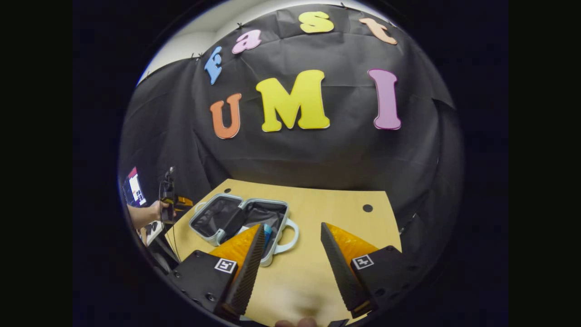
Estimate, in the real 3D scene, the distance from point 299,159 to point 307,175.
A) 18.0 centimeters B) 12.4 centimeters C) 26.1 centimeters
B) 12.4 centimeters
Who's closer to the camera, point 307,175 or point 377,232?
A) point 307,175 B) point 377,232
B) point 377,232
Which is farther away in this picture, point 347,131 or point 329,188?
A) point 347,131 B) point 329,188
B) point 329,188
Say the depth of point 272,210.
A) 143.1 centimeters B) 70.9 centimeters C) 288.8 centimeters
B) 70.9 centimeters
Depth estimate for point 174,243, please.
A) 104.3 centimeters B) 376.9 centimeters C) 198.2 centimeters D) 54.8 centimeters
D) 54.8 centimeters
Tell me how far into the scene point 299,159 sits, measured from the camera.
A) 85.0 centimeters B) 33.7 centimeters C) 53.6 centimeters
A) 85.0 centimeters
